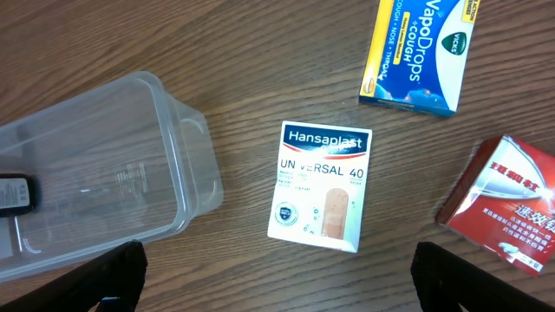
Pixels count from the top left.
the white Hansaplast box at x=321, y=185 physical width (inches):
3
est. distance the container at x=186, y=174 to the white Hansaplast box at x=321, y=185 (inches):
4
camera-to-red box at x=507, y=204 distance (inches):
9
